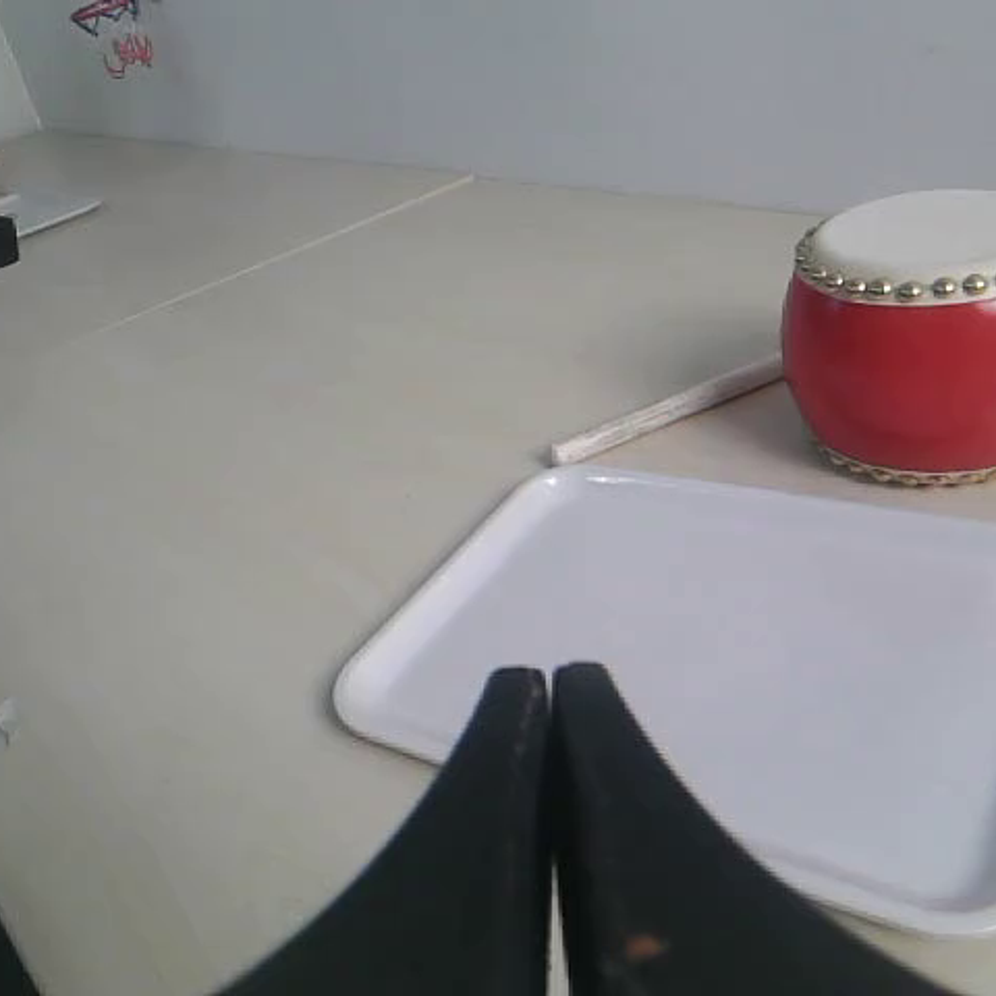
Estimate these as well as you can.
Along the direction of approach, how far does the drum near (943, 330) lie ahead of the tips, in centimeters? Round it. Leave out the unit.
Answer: 32
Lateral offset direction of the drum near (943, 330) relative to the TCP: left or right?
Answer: right
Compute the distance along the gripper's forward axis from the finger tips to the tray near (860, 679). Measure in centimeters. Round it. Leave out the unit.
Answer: 23
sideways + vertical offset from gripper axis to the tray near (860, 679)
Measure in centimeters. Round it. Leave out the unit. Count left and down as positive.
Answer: [-12, 14]
